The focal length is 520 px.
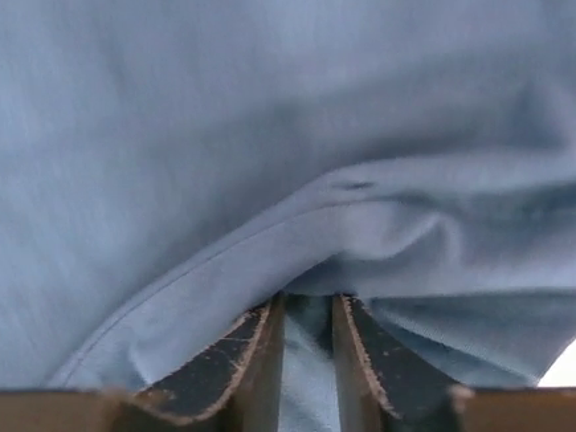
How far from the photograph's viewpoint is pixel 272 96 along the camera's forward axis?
0.444ft

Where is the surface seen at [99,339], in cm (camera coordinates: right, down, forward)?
(-5.4, 3.6, 15.0)

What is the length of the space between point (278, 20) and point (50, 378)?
0.120m

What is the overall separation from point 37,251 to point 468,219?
12.0cm

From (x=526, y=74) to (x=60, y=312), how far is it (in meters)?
0.145

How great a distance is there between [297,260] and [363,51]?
5.8 centimetres

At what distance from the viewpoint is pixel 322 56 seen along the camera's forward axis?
0.438ft

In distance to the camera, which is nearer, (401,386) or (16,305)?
(401,386)

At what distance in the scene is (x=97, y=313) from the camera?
0.489 feet

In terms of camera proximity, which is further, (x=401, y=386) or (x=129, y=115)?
(x=129, y=115)

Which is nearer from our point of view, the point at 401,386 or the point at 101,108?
the point at 401,386

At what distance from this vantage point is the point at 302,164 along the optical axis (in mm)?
140

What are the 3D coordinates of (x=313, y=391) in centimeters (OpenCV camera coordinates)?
(0.8, 5.4, 15.9)

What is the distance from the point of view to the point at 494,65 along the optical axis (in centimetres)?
13.6

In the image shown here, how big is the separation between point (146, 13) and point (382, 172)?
72mm

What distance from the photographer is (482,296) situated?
15.3 centimetres

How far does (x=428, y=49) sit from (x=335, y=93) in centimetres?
2.7

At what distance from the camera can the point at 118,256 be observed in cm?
14.5

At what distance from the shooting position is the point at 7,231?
14.2 cm

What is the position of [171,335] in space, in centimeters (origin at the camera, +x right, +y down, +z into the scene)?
(-3.3, 3.4, 15.0)

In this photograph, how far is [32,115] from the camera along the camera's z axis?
5.32 inches
